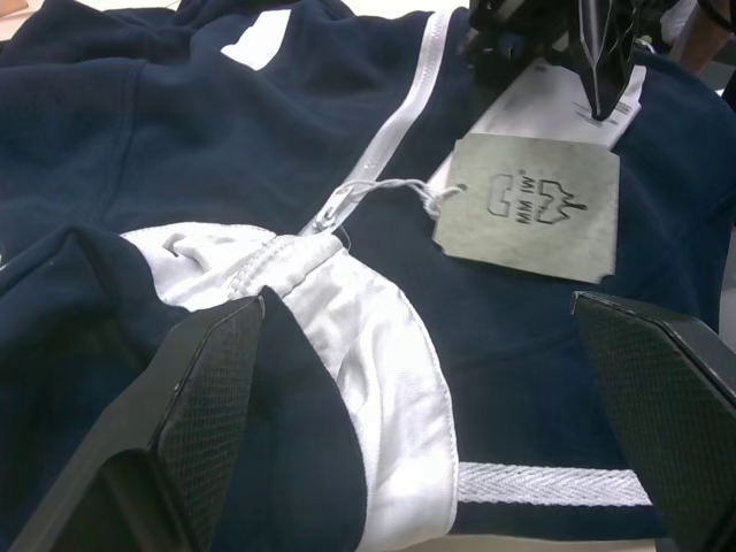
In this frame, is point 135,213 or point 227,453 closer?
point 227,453

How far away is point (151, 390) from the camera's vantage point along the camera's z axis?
6.3cm

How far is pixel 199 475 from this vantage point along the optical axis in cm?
6.5

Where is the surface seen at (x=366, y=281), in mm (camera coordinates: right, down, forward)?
(-1, 1, 158)

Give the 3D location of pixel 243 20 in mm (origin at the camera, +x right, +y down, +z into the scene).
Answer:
(-77, -160, 279)

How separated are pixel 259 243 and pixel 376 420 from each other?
77 mm

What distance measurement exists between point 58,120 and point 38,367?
15.9 centimetres

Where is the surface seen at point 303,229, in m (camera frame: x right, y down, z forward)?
(-0.027, -0.020, 0.187)

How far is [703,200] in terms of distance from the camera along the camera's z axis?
0.643ft

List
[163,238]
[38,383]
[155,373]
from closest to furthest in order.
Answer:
[155,373]
[38,383]
[163,238]

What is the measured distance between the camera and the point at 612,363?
0.283 ft

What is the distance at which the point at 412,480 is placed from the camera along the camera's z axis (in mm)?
123

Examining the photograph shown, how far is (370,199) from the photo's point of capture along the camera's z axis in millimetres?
198

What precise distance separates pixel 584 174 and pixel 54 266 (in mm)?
195

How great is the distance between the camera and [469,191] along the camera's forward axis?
19.6 cm

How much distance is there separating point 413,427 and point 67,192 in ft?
0.573

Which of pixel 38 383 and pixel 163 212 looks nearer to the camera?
pixel 38 383

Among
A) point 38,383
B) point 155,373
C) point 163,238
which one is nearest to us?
point 155,373

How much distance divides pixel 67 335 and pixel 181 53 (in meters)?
0.203

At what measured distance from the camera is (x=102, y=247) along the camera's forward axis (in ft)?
0.395

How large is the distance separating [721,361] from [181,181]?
0.653 feet

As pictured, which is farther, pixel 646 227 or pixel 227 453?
pixel 646 227

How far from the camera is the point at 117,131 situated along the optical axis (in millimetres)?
218
